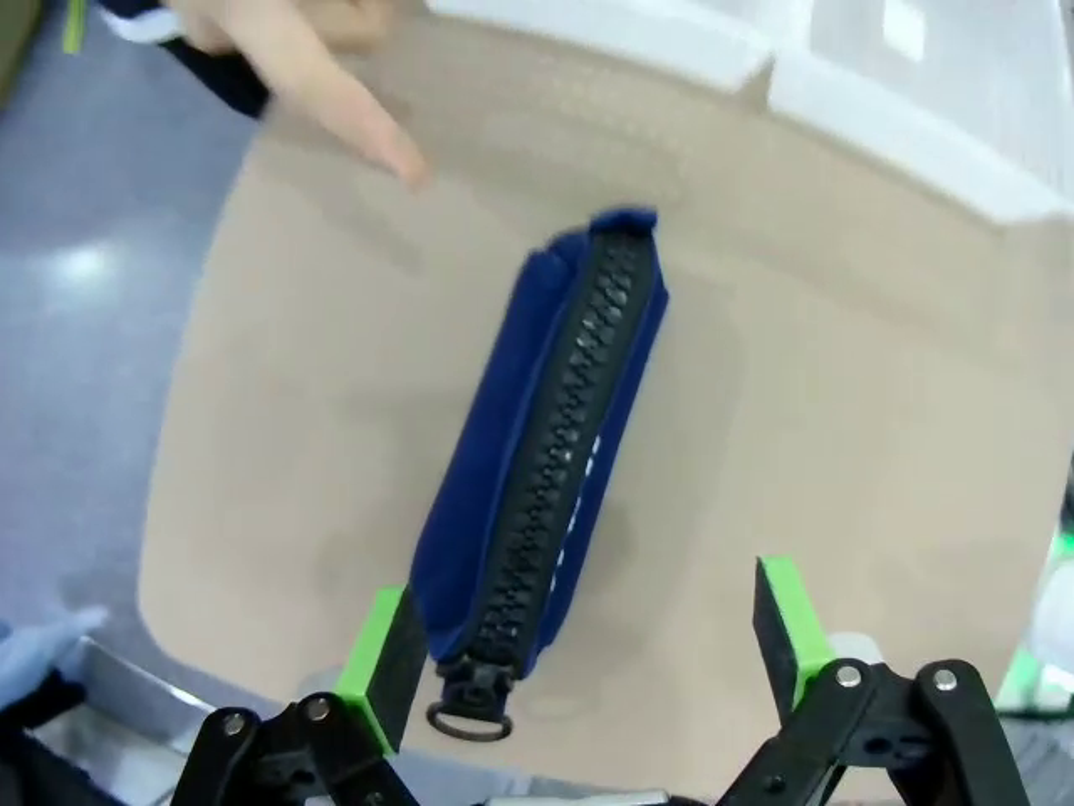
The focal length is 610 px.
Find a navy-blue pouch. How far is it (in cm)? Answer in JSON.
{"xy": [512, 516], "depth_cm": 22.3}
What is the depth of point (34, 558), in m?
1.20
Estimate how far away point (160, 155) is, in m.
1.19
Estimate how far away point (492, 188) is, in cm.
31.3
